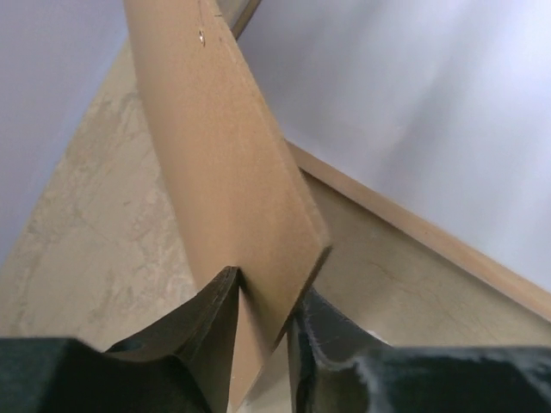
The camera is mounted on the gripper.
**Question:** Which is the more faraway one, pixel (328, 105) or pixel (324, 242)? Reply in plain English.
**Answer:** Pixel (328, 105) lies farther out.

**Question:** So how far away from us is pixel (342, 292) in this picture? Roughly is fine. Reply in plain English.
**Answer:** That's 303 mm.

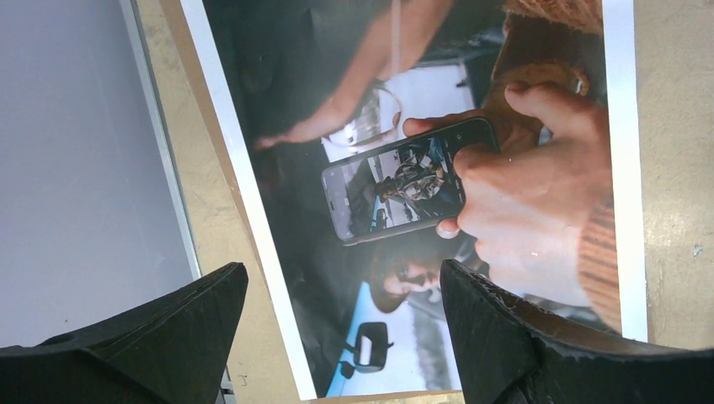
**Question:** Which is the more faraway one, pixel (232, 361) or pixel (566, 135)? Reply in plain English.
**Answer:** Pixel (232, 361) lies farther out.

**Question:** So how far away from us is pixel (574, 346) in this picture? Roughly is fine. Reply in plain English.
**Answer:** That's 61 mm.

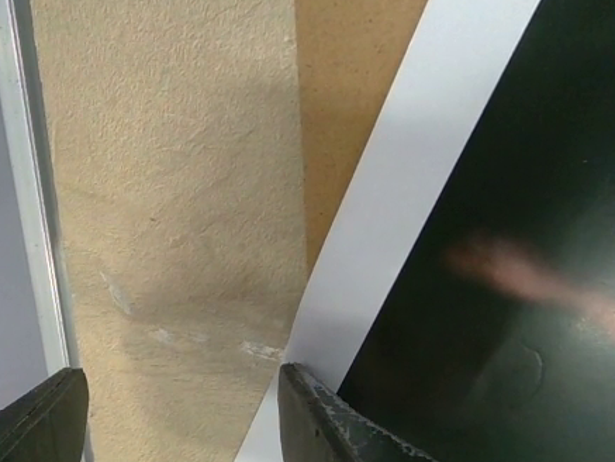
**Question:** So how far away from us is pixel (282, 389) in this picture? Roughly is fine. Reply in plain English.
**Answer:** That's 141 mm.

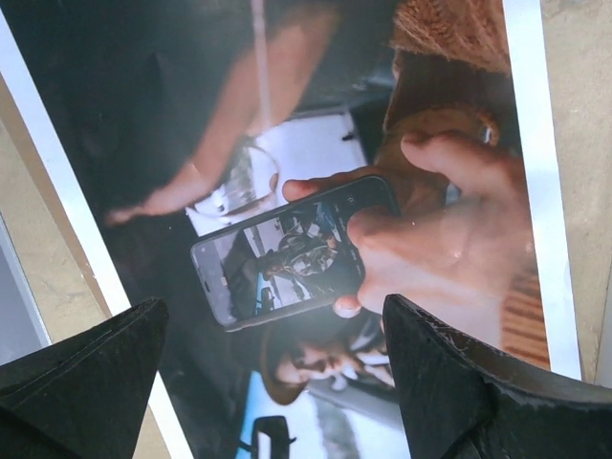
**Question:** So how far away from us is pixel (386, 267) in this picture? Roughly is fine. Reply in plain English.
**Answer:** That's 258 mm.

